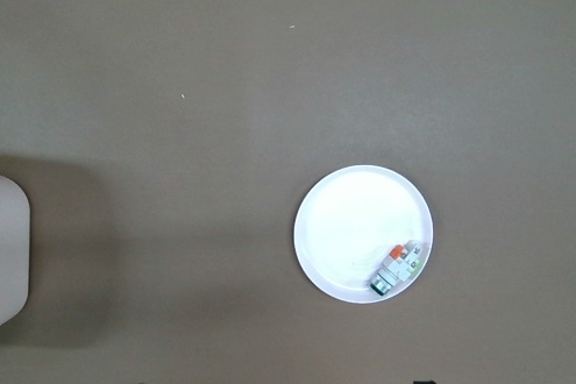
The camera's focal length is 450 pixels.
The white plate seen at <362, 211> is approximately 7.2 inches in width.
